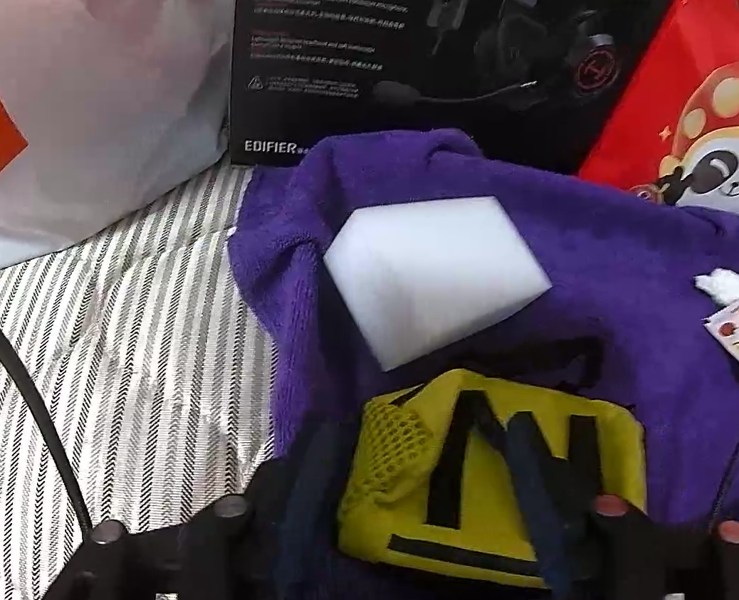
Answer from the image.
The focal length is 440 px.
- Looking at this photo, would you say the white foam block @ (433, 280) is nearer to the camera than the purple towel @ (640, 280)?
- Yes.
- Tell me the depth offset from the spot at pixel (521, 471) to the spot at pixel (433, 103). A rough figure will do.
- 11 cm.
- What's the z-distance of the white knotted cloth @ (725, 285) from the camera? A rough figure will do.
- 23 cm.
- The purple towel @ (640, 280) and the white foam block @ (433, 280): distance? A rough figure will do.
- 17 cm.
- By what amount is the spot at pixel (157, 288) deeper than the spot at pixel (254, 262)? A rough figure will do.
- 3 cm.
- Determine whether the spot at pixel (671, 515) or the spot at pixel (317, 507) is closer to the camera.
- The spot at pixel (317, 507).
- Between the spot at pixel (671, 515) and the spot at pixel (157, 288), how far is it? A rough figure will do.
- 26 cm.
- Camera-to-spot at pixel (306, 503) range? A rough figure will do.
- 8 cm.
